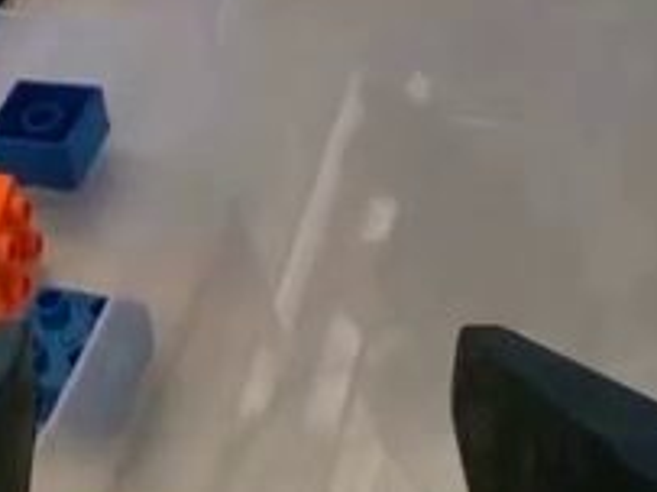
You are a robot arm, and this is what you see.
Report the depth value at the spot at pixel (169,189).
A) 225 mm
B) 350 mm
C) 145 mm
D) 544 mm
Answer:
B)
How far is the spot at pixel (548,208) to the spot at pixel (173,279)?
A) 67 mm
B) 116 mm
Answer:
B)
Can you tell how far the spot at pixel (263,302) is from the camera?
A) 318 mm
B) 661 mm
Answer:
A)
